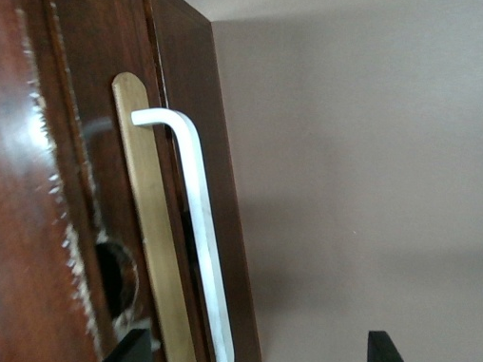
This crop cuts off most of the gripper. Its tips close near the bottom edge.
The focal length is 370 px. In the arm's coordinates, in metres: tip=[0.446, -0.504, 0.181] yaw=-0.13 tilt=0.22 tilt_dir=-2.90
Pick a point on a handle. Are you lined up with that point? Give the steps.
Handle: at (203, 246)
Spot straight below the gripper: (313, 243)
Error right in the image ≈ -0.043 m
Error up in the image ≈ 0.035 m
Image right, in the arm's axes = (cos(yaw), sin(yaw)) = (cos(-0.13), sin(-0.13)) = (0.992, -0.130)
Image up, in the arm's axes = (-sin(yaw), cos(yaw)) = (0.130, 0.992)
Move = error right · image right + error up · image up = -0.043 · (0.992, -0.130) + 0.035 · (0.130, 0.992) = (-0.038, 0.040) m
New position = tip + move = (0.446, -0.504) + (-0.038, 0.040) = (0.408, -0.464) m
Length of the move = √((-0.038)² + 0.040²) = 0.055 m
Lined up (within 0.02 m)? 0.055 ≥ 0.02, so no
